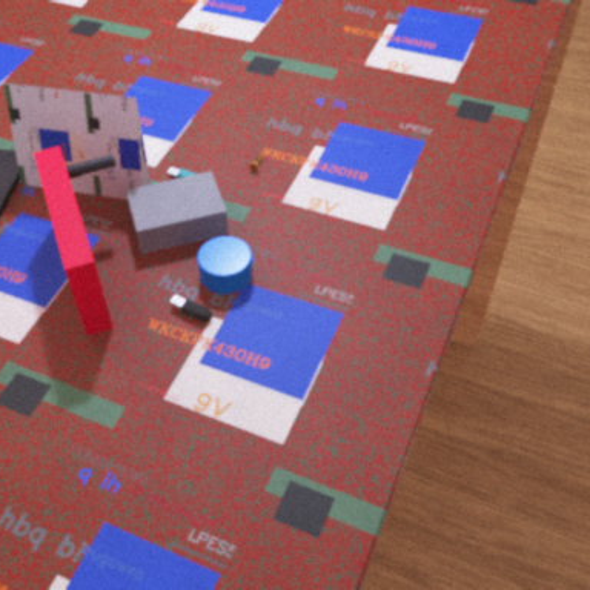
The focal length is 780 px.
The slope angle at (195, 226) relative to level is 89 degrees.
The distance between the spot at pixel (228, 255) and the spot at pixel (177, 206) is 3.0 in.
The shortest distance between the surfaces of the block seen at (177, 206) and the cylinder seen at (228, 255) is 1.0 in.
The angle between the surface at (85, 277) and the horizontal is 90 degrees.
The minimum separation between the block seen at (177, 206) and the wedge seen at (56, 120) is 0.5 in.
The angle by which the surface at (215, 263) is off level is 0 degrees.
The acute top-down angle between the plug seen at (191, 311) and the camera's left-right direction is 29 degrees.
